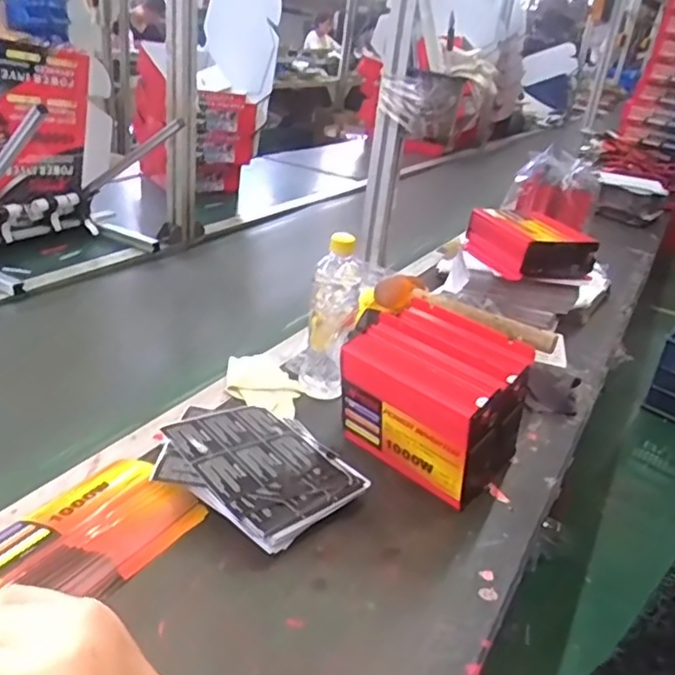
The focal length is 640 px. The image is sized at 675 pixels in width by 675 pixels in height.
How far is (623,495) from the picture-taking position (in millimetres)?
1790

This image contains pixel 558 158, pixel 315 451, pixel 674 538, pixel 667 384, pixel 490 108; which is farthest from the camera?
pixel 490 108

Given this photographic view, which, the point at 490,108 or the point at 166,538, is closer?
the point at 166,538

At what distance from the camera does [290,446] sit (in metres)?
0.674

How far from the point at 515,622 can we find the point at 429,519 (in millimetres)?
873

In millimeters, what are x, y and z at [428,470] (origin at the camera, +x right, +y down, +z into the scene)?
(97, 141, 677)

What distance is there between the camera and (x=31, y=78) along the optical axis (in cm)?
104.3

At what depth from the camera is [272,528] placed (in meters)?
0.572

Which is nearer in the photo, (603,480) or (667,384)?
(603,480)

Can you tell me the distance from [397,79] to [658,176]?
1690 mm

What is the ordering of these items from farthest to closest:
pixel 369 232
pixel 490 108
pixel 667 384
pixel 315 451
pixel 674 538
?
pixel 490 108
pixel 667 384
pixel 674 538
pixel 369 232
pixel 315 451

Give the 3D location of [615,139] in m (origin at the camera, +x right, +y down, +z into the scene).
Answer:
(0.873, -0.622, 2.002)

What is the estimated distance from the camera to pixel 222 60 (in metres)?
1.535

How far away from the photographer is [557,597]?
1470 millimetres

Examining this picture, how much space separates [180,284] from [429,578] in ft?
2.530

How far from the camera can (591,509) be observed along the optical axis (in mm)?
1719

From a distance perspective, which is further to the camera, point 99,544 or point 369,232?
point 369,232

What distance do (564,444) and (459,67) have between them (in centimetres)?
53.1

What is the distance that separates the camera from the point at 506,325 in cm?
91.2

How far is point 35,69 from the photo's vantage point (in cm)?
104.0

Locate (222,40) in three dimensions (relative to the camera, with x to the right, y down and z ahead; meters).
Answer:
(-0.276, -0.710, 1.524)

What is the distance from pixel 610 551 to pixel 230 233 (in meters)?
1.231

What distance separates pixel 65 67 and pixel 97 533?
2.852ft
